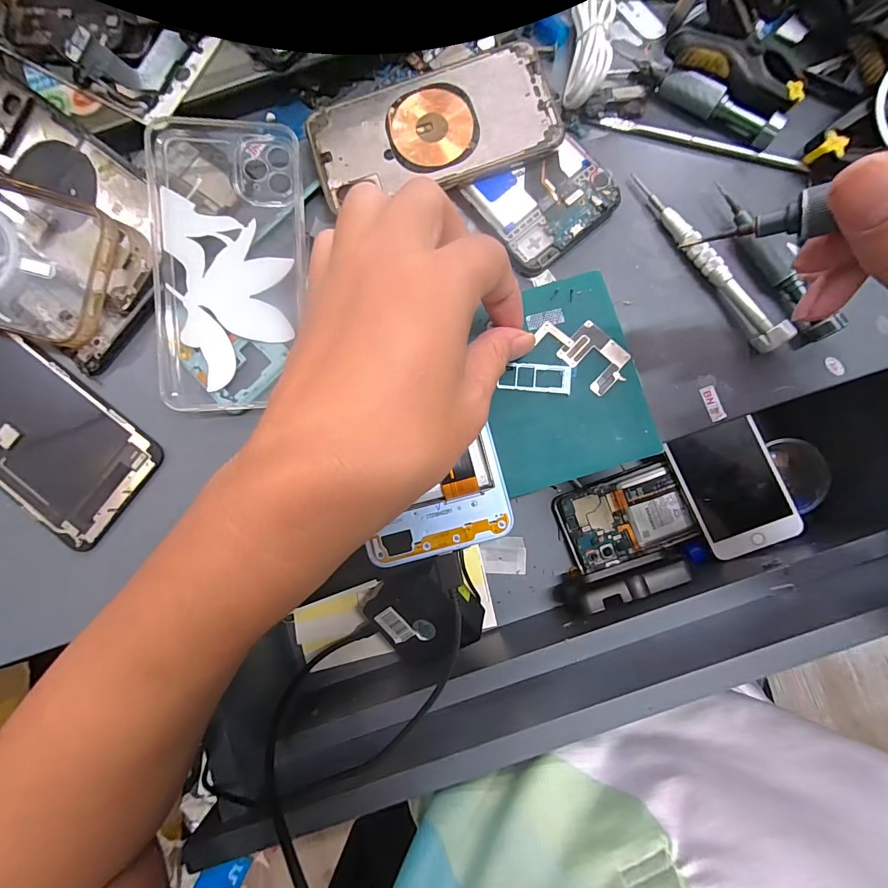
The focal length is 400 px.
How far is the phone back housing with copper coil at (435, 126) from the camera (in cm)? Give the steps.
Endpoints: (316, 172), (550, 90)
True size ~ 14.4 cm
Size in the image = sqrt((550 - 316)**2 + (172 - 90)**2) = 248 px
Depth = focal length * true size / size in the image = 400 * 14.4 / 248 = 23.2 cm
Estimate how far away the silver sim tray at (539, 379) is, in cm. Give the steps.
Endpoints: (501, 377), (571, 384)
True size ~ 3.8 cm
Size in the image = sqrt((571 - 501)**2 + (384 - 377)**2) = 70 px
Depth = focal length * true size / size in the image = 400 * 3.8 / 70 = 21.7 cm
